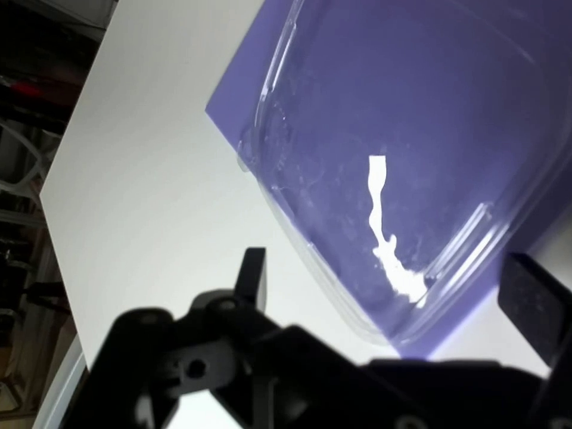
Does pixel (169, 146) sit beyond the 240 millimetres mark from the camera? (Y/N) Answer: Y.
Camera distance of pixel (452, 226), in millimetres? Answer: Somewhere near 188 millimetres.
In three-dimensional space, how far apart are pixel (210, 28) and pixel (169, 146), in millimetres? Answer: Estimated: 110 millimetres.
